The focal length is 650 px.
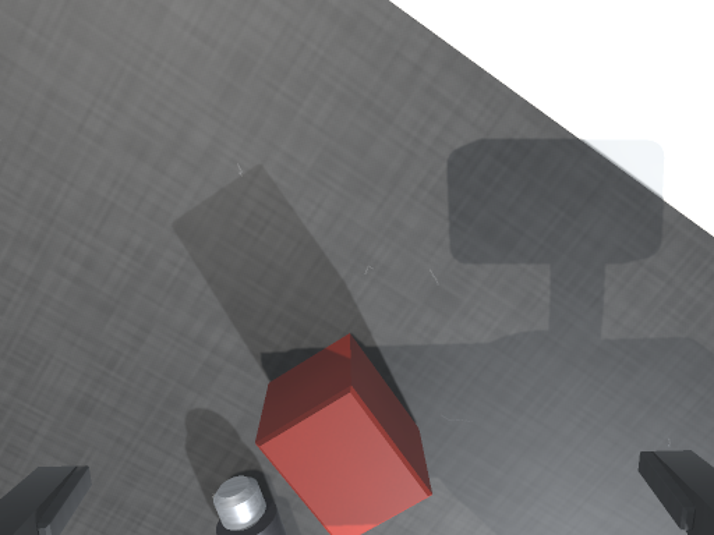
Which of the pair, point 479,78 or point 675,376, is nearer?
point 479,78

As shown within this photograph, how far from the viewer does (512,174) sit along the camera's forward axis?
0.20m

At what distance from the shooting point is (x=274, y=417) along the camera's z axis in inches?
7.74

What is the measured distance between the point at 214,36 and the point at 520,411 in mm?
160

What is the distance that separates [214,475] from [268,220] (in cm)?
9.8

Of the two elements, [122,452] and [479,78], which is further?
[122,452]

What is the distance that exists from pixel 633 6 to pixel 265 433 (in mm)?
165

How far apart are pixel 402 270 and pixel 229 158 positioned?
0.216 feet

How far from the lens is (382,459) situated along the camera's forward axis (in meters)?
0.19

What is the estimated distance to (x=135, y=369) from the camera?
0.22m

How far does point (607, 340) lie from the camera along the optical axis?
0.22 meters

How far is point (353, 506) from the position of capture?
0.20 m

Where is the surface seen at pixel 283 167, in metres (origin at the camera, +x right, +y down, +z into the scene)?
(-0.023, -0.031, 0.202)

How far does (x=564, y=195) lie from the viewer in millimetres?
207

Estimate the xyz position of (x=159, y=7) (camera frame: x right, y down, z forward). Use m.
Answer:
(-0.057, -0.075, 0.187)

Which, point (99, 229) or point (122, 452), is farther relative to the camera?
point (122, 452)

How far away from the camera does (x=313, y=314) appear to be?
218mm
